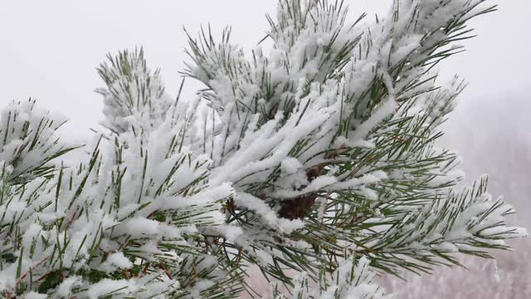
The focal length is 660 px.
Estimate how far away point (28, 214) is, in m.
0.38
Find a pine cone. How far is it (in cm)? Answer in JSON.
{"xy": [300, 202], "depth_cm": 54.5}
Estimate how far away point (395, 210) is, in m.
0.62
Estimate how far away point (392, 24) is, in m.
0.49
